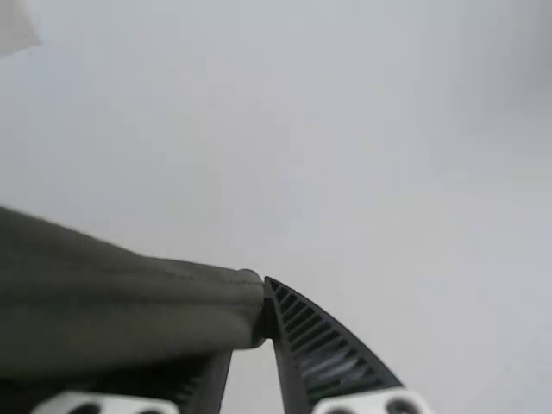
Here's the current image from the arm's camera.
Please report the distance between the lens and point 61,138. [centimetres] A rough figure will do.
I'd say 26 cm.
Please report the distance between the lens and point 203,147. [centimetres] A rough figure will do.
I'd say 29 cm.
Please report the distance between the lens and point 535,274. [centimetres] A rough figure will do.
I'd say 42 cm.
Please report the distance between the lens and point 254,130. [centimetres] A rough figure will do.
I'd say 30 cm.
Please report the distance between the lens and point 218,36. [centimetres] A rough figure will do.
I'd say 28 cm.
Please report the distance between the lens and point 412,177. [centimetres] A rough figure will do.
I'd say 35 cm.
